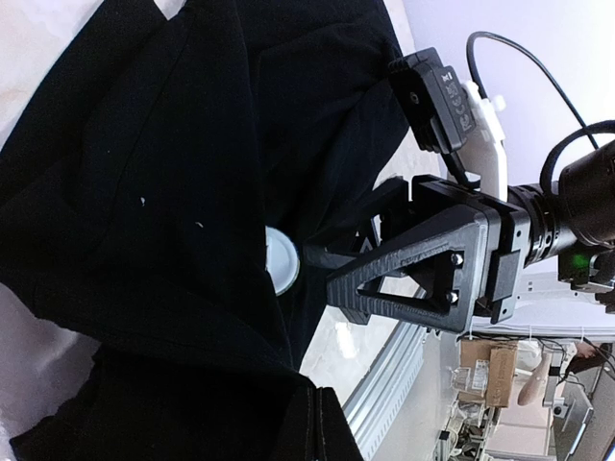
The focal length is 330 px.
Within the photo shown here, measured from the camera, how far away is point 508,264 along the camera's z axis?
144mm

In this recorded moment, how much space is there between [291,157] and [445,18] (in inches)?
24.10

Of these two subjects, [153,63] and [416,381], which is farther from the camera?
[416,381]

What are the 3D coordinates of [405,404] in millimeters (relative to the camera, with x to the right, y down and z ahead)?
(170, 304, 503)

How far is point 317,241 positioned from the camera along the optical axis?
192 mm

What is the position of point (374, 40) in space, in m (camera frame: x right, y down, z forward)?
(0.098, -0.266, 0.422)

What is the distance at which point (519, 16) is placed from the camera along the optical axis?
0.505m

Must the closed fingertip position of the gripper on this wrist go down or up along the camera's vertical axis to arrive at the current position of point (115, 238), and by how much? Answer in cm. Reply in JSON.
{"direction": "up", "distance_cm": 4.7}

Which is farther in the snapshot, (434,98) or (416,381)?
(416,381)

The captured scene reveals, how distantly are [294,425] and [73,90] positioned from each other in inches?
6.82

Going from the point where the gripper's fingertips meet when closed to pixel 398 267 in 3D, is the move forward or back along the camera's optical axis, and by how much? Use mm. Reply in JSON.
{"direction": "forward", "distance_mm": 51}

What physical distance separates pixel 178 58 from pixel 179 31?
1.9 cm

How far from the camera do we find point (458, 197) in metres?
0.164

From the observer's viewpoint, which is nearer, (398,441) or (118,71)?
(118,71)

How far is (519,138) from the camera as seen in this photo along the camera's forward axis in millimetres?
611

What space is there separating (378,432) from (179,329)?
0.421 meters

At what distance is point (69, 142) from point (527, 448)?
428.7cm

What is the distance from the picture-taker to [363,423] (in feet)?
1.253

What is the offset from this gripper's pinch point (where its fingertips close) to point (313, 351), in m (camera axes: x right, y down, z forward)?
(0.007, 0.065, 0.210)

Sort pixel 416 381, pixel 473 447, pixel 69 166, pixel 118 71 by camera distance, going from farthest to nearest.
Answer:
pixel 473 447, pixel 416 381, pixel 118 71, pixel 69 166

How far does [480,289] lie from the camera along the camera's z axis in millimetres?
147

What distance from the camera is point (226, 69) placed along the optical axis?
0.181m

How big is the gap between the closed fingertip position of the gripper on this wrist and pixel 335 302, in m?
0.064

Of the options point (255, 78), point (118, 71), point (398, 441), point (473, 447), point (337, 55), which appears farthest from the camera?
point (473, 447)

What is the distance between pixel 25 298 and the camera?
10.2cm

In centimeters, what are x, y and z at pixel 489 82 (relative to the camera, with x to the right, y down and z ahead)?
(39.7, -31.3, 60.3)

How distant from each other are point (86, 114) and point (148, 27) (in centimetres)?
6.6
